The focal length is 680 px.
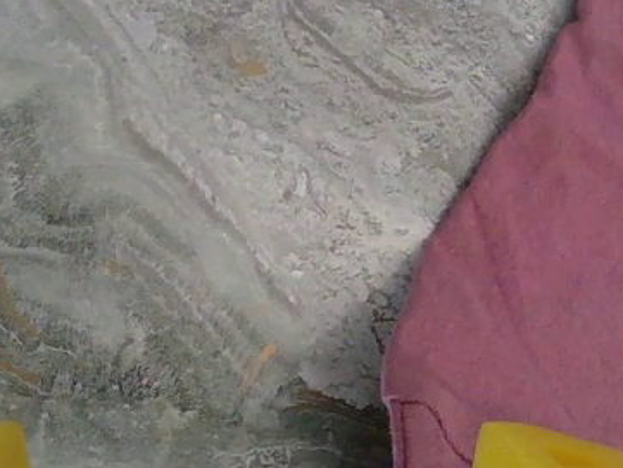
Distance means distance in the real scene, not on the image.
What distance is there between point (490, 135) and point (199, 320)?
0.091 m

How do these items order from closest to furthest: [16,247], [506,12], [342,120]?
[16,247], [342,120], [506,12]

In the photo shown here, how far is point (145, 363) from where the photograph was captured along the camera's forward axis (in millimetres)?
145

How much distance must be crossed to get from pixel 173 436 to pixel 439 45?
0.116 m

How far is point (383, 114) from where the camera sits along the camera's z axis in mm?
170

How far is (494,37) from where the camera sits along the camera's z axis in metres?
0.184

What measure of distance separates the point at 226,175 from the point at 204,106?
0.054ft

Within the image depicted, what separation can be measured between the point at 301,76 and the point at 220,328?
62 millimetres

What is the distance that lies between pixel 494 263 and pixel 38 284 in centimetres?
10.8

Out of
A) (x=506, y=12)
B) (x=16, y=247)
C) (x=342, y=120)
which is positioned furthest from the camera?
(x=506, y=12)

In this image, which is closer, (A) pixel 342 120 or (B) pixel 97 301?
(B) pixel 97 301

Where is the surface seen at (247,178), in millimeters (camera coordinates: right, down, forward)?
(-15, -13, 155)

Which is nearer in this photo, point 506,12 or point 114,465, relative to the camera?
point 114,465

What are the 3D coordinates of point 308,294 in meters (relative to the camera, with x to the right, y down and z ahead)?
(-0.001, 0.014, 0.160)

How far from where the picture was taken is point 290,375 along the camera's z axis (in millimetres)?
158

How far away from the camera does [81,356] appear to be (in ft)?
0.457

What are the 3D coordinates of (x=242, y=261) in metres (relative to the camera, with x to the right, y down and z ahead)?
(-0.016, 0.006, 0.154)

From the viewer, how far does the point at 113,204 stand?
0.143 metres

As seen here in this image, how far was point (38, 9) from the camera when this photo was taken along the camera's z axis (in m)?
0.137

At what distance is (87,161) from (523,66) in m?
0.119

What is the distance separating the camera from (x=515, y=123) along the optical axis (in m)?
0.182

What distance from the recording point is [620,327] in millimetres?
182

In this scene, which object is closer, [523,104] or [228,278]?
[228,278]
